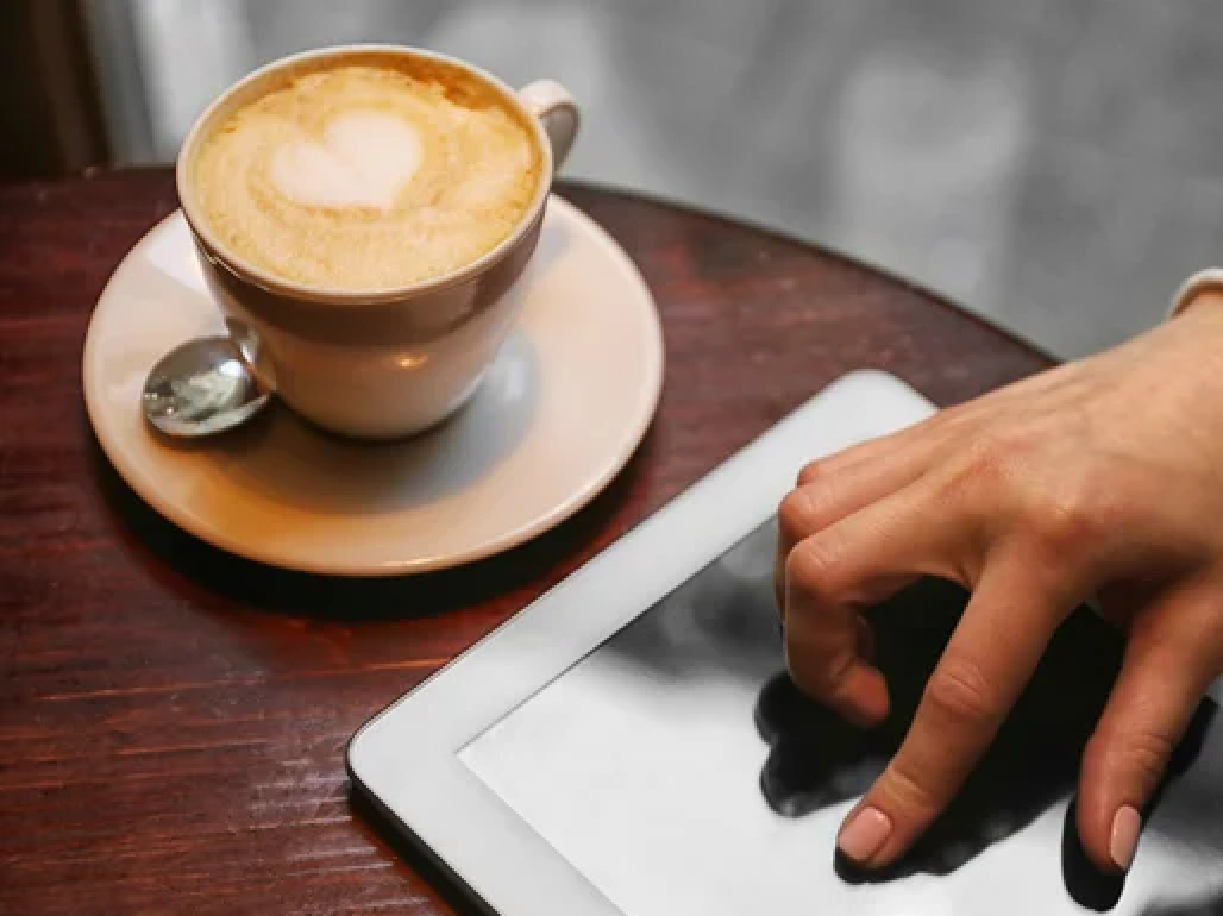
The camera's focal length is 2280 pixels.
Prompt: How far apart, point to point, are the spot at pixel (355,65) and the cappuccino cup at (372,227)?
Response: Somewhere around 5.9 centimetres.

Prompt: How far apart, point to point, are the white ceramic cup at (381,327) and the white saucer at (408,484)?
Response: Somewhere around 5.6 centimetres.

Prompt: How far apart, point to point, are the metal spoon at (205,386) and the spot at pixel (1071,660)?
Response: Somewhere around 23.9 centimetres.

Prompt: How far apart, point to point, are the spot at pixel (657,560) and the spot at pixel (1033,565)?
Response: Somewhere around 10.2 centimetres.

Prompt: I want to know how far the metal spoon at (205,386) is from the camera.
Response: Maybe 60.9 centimetres.

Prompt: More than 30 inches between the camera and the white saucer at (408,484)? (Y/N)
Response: N

